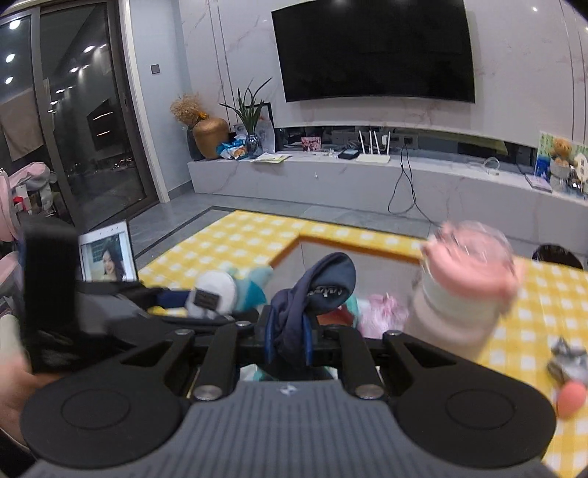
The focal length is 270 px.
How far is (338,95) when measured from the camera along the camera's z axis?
58.72 inches

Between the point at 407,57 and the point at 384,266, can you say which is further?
the point at 407,57

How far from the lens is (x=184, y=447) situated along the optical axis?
0.04m

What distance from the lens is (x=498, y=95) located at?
1036 millimetres

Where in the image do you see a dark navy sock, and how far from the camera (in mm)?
[323, 291], 121 mm

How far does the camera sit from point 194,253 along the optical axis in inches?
26.23

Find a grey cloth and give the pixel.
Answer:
(568,360)

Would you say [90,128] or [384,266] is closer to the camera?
[384,266]

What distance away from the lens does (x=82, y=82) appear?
149.2cm

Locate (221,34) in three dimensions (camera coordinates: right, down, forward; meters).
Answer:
(-0.543, -1.656, 1.657)

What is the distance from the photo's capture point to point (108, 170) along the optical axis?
1952mm

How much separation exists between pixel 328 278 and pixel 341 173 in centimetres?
155.7

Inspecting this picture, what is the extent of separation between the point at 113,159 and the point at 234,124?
1114 mm

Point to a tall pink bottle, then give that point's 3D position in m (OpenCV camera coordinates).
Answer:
(467, 294), at (0.110, 0.031, 0.145)

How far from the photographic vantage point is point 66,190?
4.920 ft

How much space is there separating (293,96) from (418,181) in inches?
38.14

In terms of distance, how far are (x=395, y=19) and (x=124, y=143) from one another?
88.81 inches

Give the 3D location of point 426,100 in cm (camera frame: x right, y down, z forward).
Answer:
(79.3, -83.7, 130.2)

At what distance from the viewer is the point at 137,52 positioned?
165.4 cm

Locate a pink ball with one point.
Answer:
(572, 399)

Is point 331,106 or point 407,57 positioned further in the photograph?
point 331,106
